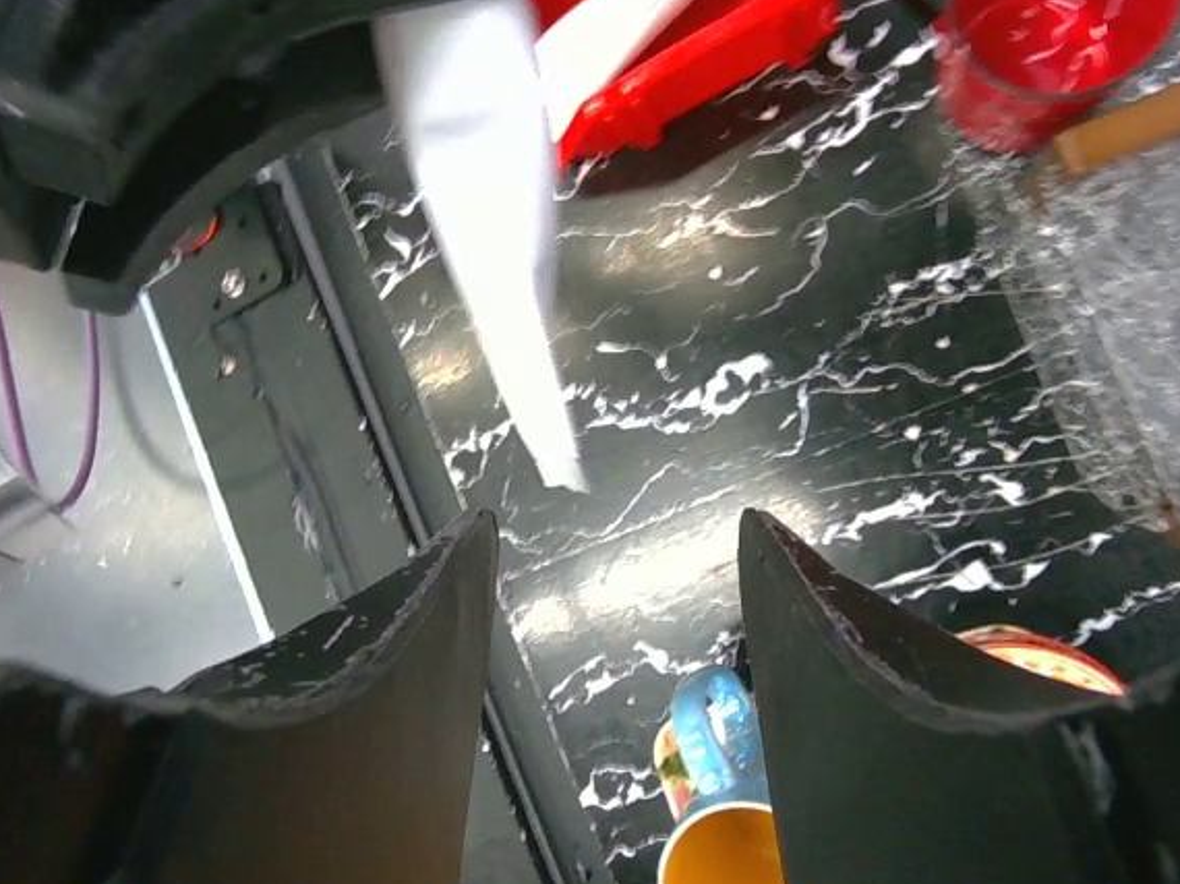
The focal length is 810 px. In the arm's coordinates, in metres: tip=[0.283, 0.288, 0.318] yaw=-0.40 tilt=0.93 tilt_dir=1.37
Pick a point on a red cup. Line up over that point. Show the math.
Red cup: at (1063, 3)
Going straight down, the gripper lands at: (774, 478)
Gap right in the picture: about 0.145 m
Gap up in the picture: about 0.228 m
Picture right, in the arm's axes = (cos(yaw), sin(yaw)) = (cos(-0.40), sin(-0.40)) = (0.921, -0.389)
Picture up, in the arm's axes = (-sin(yaw), cos(yaw)) = (0.389, 0.921)
Move = gap right * picture right + gap up * picture up = 0.145 * (0.921, -0.389) + 0.228 * (0.389, 0.921) = (0.222, 0.154) m
Goal = tip + move = (0.283, 0.288) + (0.222, 0.154) = (0.505, 0.442) m
Length of the move = sqrt(0.222^2 + 0.154^2) = 0.270 m
Lined up already (within 0.02 m)? 0.270 >= 0.02, so no
